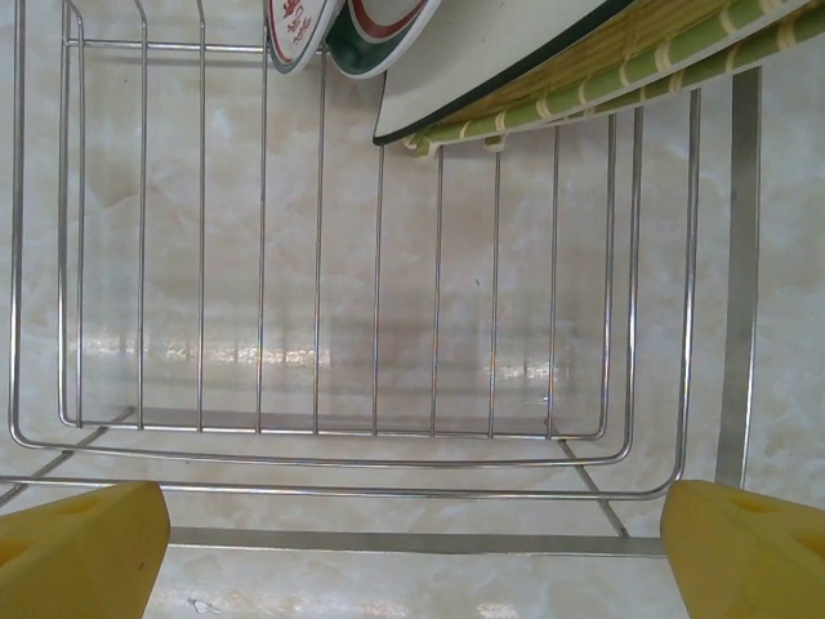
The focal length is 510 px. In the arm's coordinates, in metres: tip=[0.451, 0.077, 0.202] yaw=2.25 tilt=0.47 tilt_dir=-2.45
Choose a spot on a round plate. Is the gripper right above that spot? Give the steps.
Round plate: pixel (374, 31)
Going straight down, the gripper lands at: (415, 384)
Error right in the picture ≈ -0.017 m
Error up in the picture ≈ 0.160 m
Picture right, in the arm's axes = (cos(yaw), sin(yaw)) = (cos(2.25), sin(2.25)) = (-0.628, 0.778)
Picture up, in the arm's axes = (-sin(yaw), cos(yaw)) = (-0.778, -0.628)
Move = error right × picture right + error up × picture up = -0.017 × (-0.628, 0.778) + 0.160 × (-0.778, -0.628) = (-0.114, -0.114) m
New position = tip + move = (0.451, 0.077) + (-0.114, -0.114) = (0.337, -0.037) m
Distance to move = √((-0.114)² + (-0.114)²) = 0.161 m
Lined up (within 0.02 m)? 0.161 ≥ 0.02, so no
